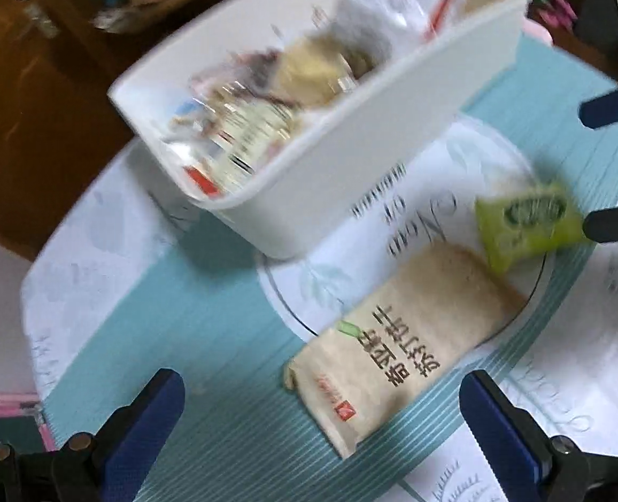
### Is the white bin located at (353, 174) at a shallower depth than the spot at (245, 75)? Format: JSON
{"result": true}

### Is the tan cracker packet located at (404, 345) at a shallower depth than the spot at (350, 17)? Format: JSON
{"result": true}

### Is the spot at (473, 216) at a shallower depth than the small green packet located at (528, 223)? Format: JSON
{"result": false}

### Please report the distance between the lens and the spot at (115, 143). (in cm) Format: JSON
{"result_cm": 120}

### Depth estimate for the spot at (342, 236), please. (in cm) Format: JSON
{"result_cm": 21}

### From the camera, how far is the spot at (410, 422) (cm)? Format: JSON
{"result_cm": 15}

